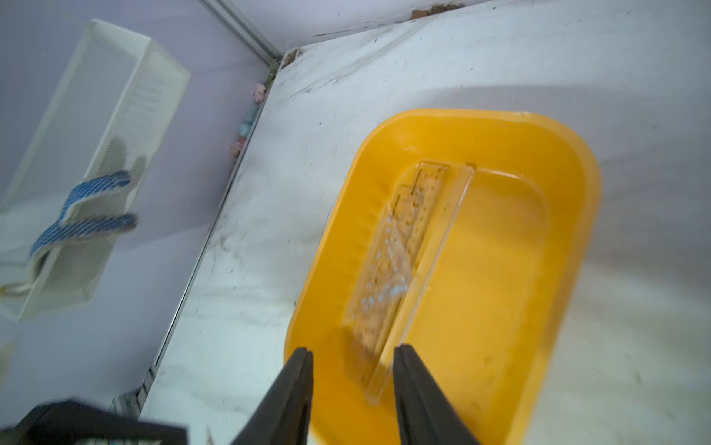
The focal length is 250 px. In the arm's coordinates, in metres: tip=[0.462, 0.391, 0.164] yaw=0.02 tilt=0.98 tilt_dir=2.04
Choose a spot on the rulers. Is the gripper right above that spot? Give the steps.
Rulers: pixel (389, 265)
Spot straight below the gripper: (444, 343)
Gap right in the image ≈ -0.045 m
Gap up in the image ≈ 0.063 m
Image right, in the arm's axes = (cos(yaw), sin(yaw)) = (cos(0.02), sin(0.02)) = (1.000, 0.020)
Image up, in the arm's axes = (-sin(yaw), cos(yaw)) = (-0.020, 1.000)
Move = gap right · image right + gap up · image up = -0.045 · (1.000, 0.020) + 0.063 · (-0.020, 1.000) = (-0.046, 0.062) m
Target = tip + move = (0.462, 0.391) + (-0.046, 0.062) = (0.416, 0.453) m
Distance to move = √((-0.046)² + 0.062²) = 0.077 m
Lined up (within 0.02 m)? 0.077 ≥ 0.02, so no
